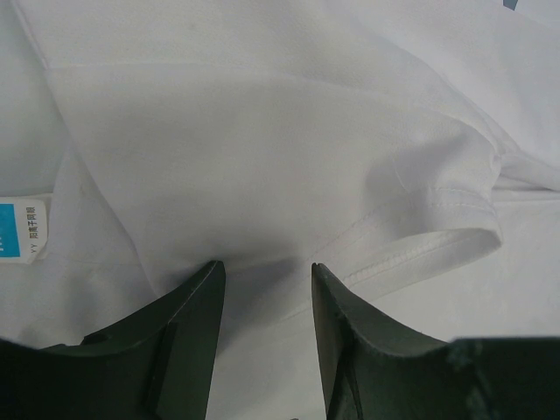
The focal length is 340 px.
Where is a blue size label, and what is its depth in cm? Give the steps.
Position in the image: (9, 231)
Edge pixels: (10, 204), (10, 256)
Span in the image = 256 − 204 = 52 px
Physical span ≈ 1.9 cm
Distance from the camera = focal length × physical span ÷ span in the image = 340 × 1.9 ÷ 52 = 12.4 cm
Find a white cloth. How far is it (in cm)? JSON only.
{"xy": [269, 137], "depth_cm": 13.9}
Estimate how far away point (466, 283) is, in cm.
21.5
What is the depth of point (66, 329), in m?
0.131
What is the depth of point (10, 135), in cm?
11.3
